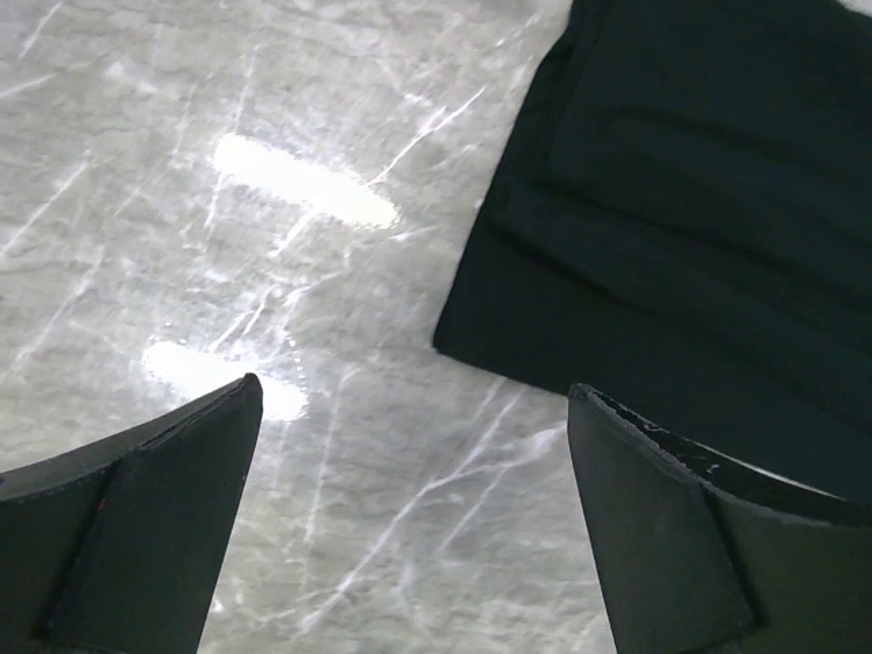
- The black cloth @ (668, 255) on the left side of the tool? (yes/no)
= no
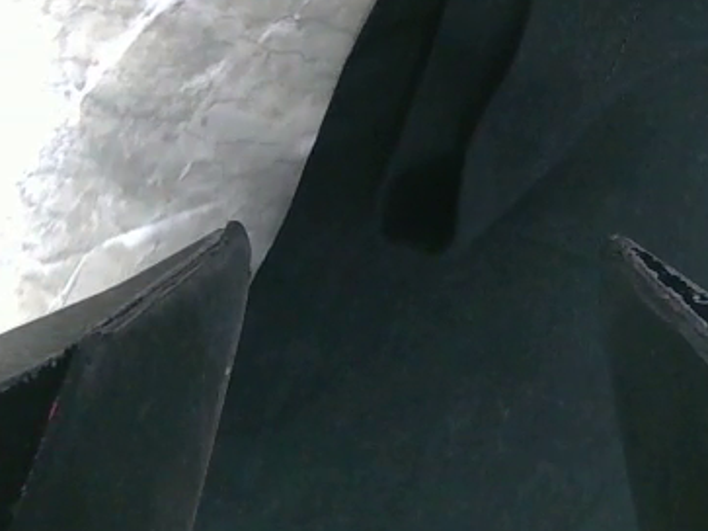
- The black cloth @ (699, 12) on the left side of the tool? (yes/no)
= no
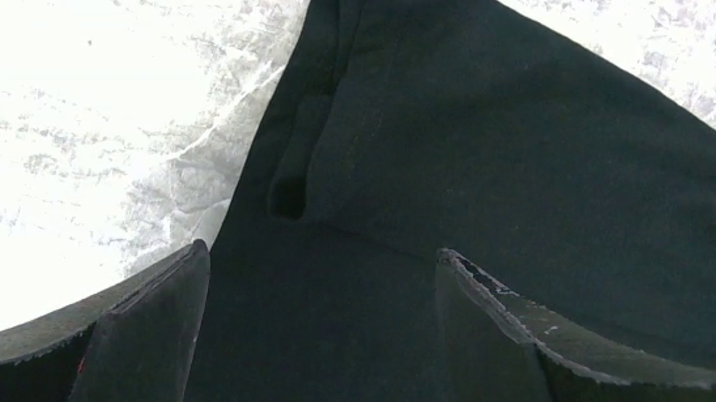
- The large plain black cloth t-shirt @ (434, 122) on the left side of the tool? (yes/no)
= no
